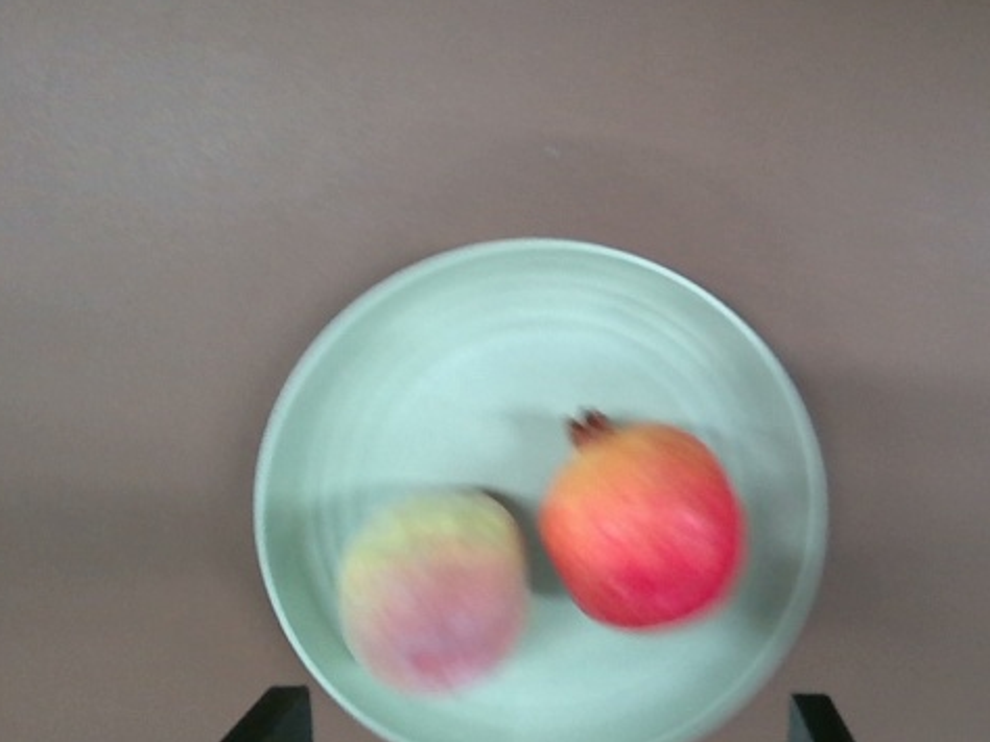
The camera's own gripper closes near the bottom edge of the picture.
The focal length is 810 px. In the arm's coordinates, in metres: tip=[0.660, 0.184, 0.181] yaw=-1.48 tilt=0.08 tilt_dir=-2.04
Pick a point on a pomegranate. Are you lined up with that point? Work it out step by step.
Pomegranate: at (640, 513)
Spot straight below the gripper: (553, 519)
Error right in the image ~ 0.030 m
Error up in the image ~ 0.006 m
Image right, in the arm's axes = (cos(yaw), sin(yaw)) = (cos(-1.48), sin(-1.48)) = (0.091, -0.996)
Image up, in the arm's axes = (-sin(yaw), cos(yaw)) = (0.996, 0.091)
Move = error right * image right + error up * image up = 0.030 * (0.091, -0.996) + 0.006 * (0.996, 0.091) = (0.009, -0.029) m
Target = tip + move = (0.660, 0.184) + (0.009, -0.029) = (0.669, 0.155) m
Distance to move = sqrt(0.009**2 + (-0.029)**2) = 0.030 m
Lined up (within 0.02 m)? 0.030 >= 0.02, so no
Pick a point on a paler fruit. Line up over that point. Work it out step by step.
Paler fruit: at (431, 592)
Spot straight below the gripper: (553, 519)
Error right in the image ~ -0.044 m
Error up in the image ~ -0.022 m
Image right, in the arm's axes = (cos(yaw), sin(yaw)) = (cos(-1.48), sin(-1.48)) = (0.091, -0.996)
Image up, in the arm's axes = (-sin(yaw), cos(yaw)) = (0.996, 0.091)
Move = error right * image right + error up * image up = -0.044 * (0.091, -0.996) + (-0.022) * (0.996, 0.091) = (-0.026, 0.042) m
Target = tip + move = (0.660, 0.184) + (-0.026, 0.042) = (0.634, 0.226) m
Distance to move = sqrt((-0.026)**2 + 0.042**2) = 0.049 m
Lined up to begin with (within 0.02 m)? 0.049 >= 0.02, so no
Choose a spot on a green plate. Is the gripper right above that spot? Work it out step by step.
Green plate: at (445, 379)
Spot straight below the gripper: (553, 519)
Error right in the image ~ -0.043 m
Error up in the image ~ 0.046 m
Image right, in the arm's axes = (cos(yaw), sin(yaw)) = (cos(-1.48), sin(-1.48)) = (0.091, -0.996)
Image up, in the arm's axes = (-sin(yaw), cos(yaw)) = (0.996, 0.091)
Move = error right * image right + error up * image up = -0.043 * (0.091, -0.996) + 0.046 * (0.996, 0.091) = (0.042, 0.047) m
Target = tip + move = (0.660, 0.184) + (0.042, 0.047) = (0.702, 0.231) m
Distance to move = sqrt(0.042**2 + 0.047**2) = 0.063 m
Lined up (within 0.02 m)? 0.063 >= 0.02, so no
